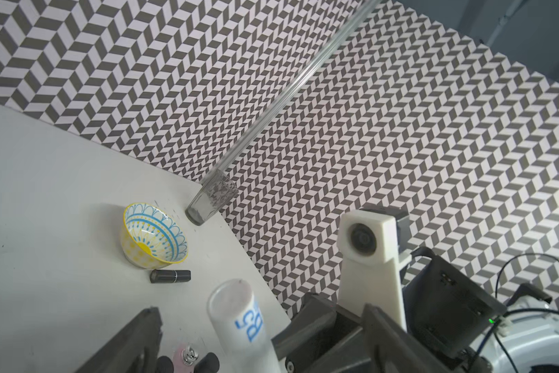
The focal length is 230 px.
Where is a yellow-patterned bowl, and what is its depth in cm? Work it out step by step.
Position in the image: (153, 239)
Edge pixels: (143, 203), (160, 267)
Span in pixels = √((160 − 143)² + (267 − 203)²) = 66 px
Actual span ≈ 11.3 cm
Distance from the camera = focal length × actual span / span in pixels = 230 × 11.3 / 66 = 39.4 cm
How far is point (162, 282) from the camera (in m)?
0.39
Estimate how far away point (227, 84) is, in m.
0.69
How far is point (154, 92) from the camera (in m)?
0.56
